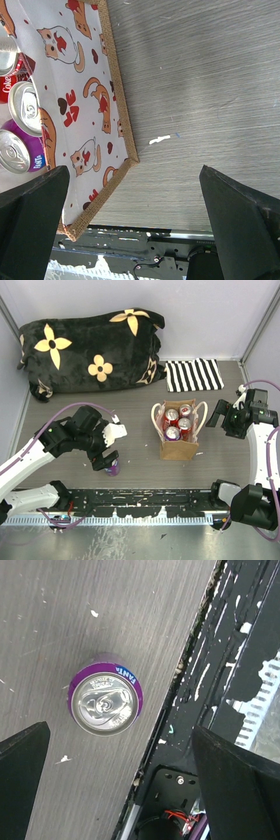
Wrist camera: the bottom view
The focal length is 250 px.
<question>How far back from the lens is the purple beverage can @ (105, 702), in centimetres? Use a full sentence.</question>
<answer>Seen from the camera, the purple beverage can @ (105, 702) lies at a depth of 20.2 centimetres.</answer>
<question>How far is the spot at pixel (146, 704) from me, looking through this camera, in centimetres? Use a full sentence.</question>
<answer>The estimated depth of the spot at pixel (146, 704) from the camera is 32.8 centimetres.</answer>
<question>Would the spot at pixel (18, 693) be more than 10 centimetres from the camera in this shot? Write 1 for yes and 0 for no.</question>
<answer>1</answer>
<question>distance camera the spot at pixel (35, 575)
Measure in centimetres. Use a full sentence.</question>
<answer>Relative to the camera, the spot at pixel (35, 575) sits at a depth of 27.1 centimetres.</answer>
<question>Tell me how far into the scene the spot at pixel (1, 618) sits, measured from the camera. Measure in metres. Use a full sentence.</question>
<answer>The camera is separated from the spot at pixel (1, 618) by 0.277 metres.</answer>
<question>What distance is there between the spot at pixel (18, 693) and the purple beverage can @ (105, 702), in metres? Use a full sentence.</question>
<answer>In the real scene, the spot at pixel (18, 693) and the purple beverage can @ (105, 702) are separated by 0.158 metres, point to point.</answer>
